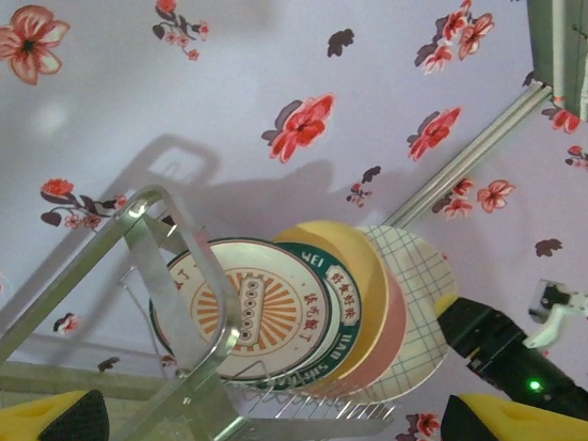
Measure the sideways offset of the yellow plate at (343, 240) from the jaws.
Right by 7.7 centimeters
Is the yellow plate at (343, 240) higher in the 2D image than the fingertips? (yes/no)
Yes
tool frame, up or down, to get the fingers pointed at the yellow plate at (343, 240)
Down
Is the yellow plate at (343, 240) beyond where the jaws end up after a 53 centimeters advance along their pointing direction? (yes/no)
No
